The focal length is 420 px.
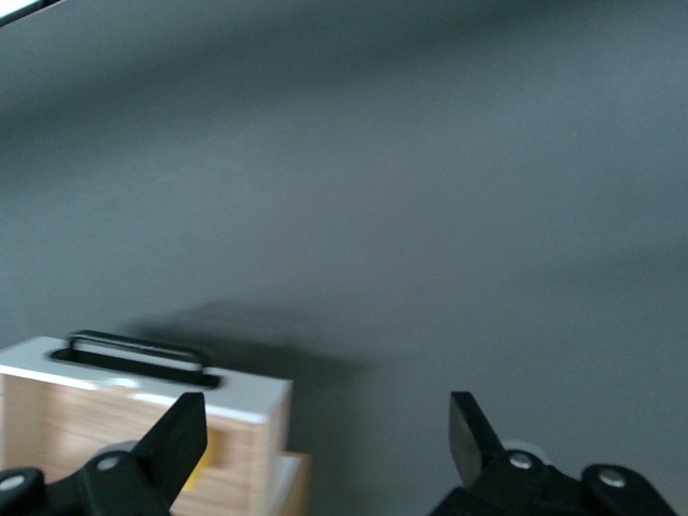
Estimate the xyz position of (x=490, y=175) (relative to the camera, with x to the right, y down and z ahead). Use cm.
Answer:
(16.8, -9.8, 48.4)

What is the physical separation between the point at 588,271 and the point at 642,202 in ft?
0.31

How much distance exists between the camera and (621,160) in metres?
0.46

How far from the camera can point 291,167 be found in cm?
51.4

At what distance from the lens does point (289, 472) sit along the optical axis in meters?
0.56

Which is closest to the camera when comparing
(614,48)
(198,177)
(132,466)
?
(132,466)

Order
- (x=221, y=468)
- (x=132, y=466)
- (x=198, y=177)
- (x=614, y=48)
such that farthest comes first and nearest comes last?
1. (x=198, y=177)
2. (x=221, y=468)
3. (x=614, y=48)
4. (x=132, y=466)

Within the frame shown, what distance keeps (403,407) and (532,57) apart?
0.46 m

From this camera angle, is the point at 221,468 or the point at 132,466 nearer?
the point at 132,466

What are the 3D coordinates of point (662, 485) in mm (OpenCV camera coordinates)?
(414, 296, 541)

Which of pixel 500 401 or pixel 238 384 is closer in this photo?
pixel 238 384

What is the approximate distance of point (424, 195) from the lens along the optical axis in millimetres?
500

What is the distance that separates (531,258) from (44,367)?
0.56 meters

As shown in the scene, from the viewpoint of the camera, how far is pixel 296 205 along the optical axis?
0.52m

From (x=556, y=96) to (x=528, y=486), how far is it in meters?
0.47

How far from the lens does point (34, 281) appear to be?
1.982ft

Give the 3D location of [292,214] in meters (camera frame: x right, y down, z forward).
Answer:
(-0.068, -0.057, 0.527)

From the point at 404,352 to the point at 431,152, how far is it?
10.11 inches

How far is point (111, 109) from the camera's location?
1.735ft

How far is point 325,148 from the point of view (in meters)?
0.50

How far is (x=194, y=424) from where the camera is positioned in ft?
0.46

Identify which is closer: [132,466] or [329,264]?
[132,466]

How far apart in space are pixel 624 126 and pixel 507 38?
16.0cm
